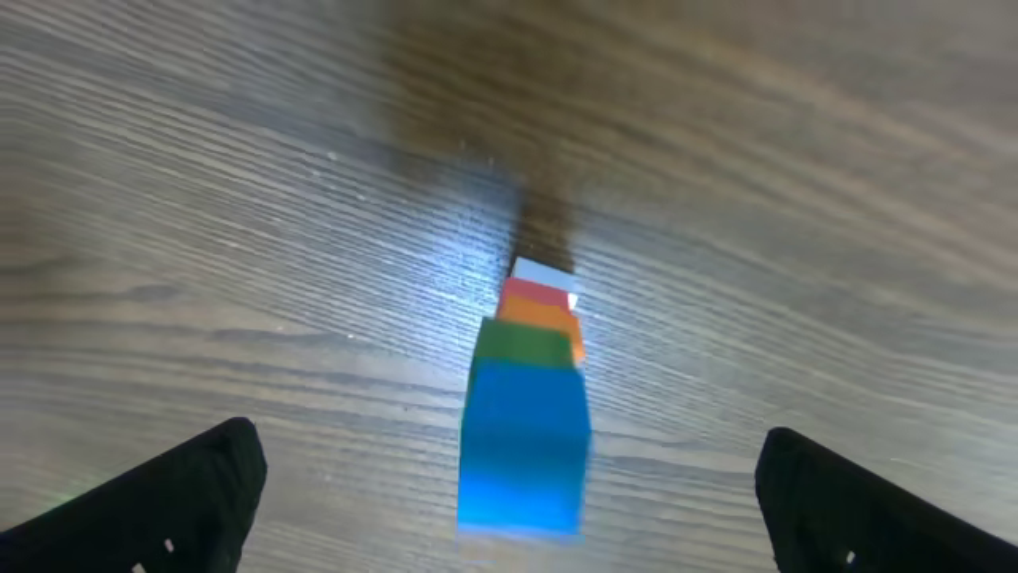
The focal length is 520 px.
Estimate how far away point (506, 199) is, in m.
0.213
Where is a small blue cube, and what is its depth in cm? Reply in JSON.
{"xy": [525, 432], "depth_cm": 11.3}
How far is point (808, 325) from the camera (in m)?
0.224
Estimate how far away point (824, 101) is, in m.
0.195
